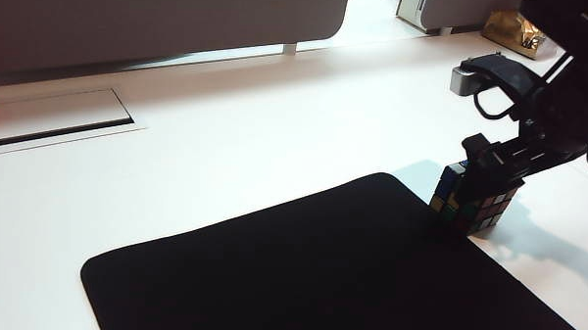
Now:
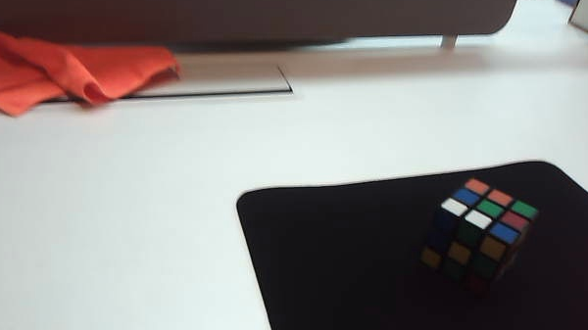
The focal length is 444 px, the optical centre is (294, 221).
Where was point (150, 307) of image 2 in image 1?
out of view
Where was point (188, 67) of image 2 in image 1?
[7, 104]
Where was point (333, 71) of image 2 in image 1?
[176, 92]
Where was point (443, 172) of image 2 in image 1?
[294, 198]
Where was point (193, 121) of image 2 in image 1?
[19, 175]
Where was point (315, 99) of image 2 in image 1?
[159, 128]
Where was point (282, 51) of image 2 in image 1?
[118, 71]
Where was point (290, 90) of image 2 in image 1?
[131, 120]
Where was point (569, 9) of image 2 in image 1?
[396, 1]
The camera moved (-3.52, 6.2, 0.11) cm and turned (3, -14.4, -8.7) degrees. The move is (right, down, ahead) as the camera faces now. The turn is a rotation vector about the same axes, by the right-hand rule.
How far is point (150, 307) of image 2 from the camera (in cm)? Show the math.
In image 1: out of view, so can't triangulate
Depth by eye ≈ 31.9 cm
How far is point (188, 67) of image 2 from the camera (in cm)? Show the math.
In image 1: (7, 104)
Lens distortion: small
Corrected for the turn = (7, 104) rotated by (-3, 14.4, 8.7) degrees = (164, 111)
Shift in y = 111 - 67 = 44 px
Pixels from centre = 111 - 221 = -110 px
Depth = (focal length × move down - pixels from centre × move ahead) / shift = (444 × 6.2 - (-110) × 0.11) / 44 = (2752.8 - (-12.1)) / 44 = 2764.9 / 44 = 62.8 cm
